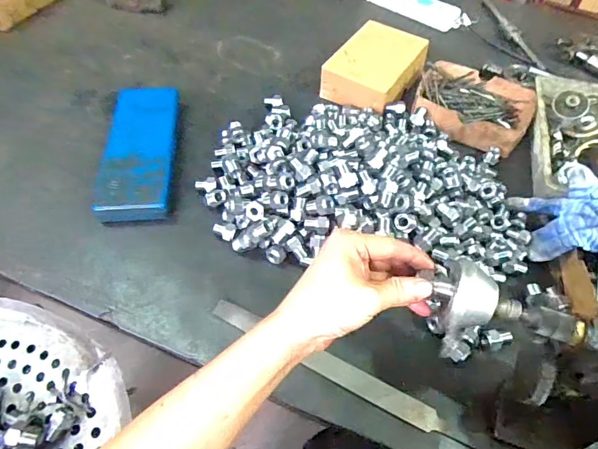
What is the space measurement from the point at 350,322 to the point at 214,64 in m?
0.607

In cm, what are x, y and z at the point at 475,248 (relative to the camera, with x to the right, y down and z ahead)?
(20.9, 2.8, 49.5)

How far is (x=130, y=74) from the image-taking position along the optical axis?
0.721m

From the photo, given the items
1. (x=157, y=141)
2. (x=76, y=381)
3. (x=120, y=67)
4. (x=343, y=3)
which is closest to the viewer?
(x=76, y=381)

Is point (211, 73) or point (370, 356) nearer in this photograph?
point (370, 356)

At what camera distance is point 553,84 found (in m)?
0.655

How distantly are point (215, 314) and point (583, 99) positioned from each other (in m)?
0.603

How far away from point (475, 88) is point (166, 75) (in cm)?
52.2

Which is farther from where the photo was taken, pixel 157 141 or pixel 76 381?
pixel 157 141

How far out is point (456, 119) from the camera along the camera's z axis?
0.633 metres

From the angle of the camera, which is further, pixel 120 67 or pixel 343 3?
pixel 343 3

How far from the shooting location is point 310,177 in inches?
19.45

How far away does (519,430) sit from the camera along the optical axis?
41.3 centimetres

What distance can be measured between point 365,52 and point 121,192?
443 mm

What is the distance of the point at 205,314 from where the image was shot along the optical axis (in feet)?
1.553

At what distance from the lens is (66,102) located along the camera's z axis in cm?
71.0

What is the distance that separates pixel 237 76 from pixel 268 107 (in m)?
0.105

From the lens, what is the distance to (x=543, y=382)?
331 mm

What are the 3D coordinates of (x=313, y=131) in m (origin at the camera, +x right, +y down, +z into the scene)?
(0.019, -0.122, 0.548)

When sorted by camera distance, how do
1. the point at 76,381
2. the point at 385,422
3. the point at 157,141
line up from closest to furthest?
the point at 385,422 < the point at 76,381 < the point at 157,141

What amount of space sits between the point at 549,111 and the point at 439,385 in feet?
1.550

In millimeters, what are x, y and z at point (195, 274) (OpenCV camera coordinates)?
(-122, 59, 495)

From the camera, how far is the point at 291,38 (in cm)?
80.2
